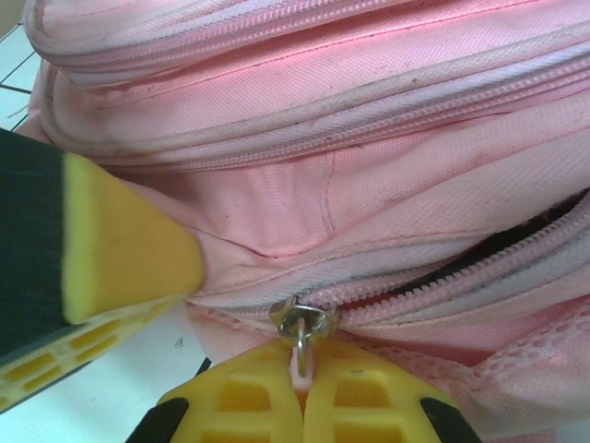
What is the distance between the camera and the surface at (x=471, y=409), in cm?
The camera is separated from the surface at (x=471, y=409) by 8.9 centimetres.

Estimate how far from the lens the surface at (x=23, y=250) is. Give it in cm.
Seen from the camera, the surface at (x=23, y=250) lies at a depth of 6.0 centimetres.

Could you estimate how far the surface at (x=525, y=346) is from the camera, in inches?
The surface at (x=525, y=346) sits 3.4 inches from the camera.

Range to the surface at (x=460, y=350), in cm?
The surface at (x=460, y=350) appears at a camera distance of 9.2 centimetres.

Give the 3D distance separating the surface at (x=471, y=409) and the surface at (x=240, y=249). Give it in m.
The 3D distance between the surface at (x=471, y=409) and the surface at (x=240, y=249) comes to 0.071 metres.

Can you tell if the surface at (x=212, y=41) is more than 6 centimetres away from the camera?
Yes

